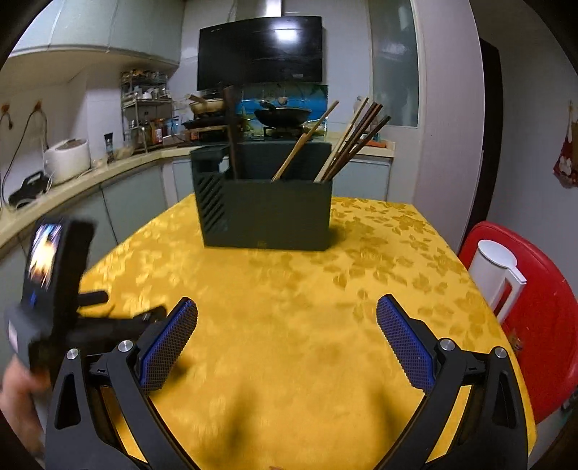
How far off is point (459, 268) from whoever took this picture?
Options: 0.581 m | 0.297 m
0.297 m
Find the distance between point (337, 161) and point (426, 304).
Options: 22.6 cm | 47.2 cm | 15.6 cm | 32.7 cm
22.6 cm
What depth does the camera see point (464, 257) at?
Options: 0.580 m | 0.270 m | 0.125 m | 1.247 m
0.580 m
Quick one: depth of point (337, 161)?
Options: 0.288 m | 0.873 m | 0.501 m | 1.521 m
0.288 m
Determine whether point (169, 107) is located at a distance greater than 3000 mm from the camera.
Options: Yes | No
No
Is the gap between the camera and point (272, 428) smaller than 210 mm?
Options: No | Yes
Yes
